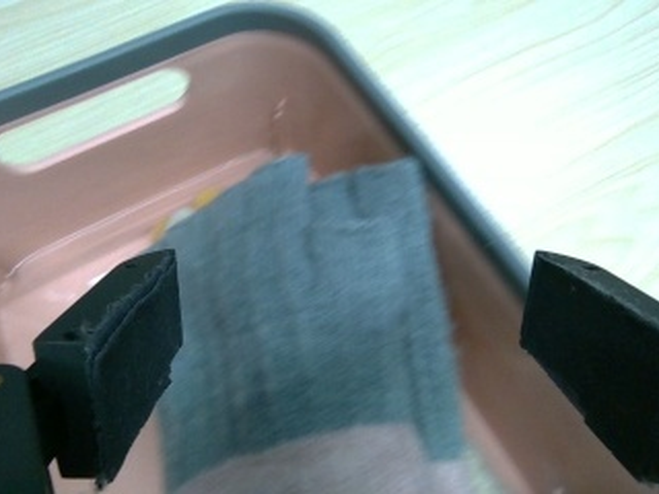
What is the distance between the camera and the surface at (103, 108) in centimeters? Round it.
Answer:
~26 centimetres
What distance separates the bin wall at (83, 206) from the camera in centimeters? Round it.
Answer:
~21 centimetres
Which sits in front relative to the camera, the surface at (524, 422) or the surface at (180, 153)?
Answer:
The surface at (524, 422)
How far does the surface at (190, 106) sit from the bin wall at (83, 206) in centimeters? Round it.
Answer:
~7 centimetres
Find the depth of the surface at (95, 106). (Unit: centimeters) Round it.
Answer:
~26 centimetres
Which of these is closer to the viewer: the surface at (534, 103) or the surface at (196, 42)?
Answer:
The surface at (196, 42)
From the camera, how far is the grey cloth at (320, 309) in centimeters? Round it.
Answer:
~16 centimetres
